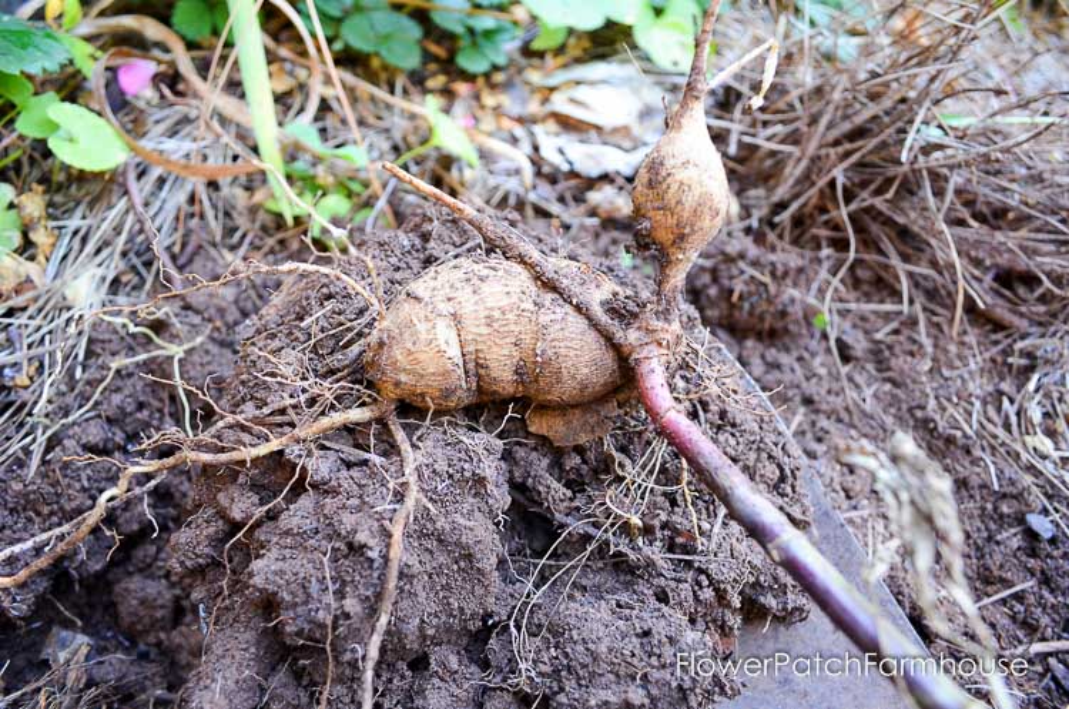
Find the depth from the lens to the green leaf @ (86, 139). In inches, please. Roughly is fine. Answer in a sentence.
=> The z-distance from the camera to the green leaf @ (86, 139) is 15 inches.
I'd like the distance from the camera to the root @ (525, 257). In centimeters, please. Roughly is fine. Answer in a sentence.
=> In this image, the depth of the root @ (525, 257) is roughly 32 centimeters.
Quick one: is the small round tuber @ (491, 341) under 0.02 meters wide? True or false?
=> false
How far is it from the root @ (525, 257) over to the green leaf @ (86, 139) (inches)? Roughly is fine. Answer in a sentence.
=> As the crow flies, the root @ (525, 257) to the green leaf @ (86, 139) is 7 inches.
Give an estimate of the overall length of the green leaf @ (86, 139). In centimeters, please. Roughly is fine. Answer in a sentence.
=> In real life, the green leaf @ (86, 139) is about 3 centimeters long.
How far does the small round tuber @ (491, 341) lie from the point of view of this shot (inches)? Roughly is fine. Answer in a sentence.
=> Along the camera's viewing axis, the small round tuber @ (491, 341) is 12 inches out.
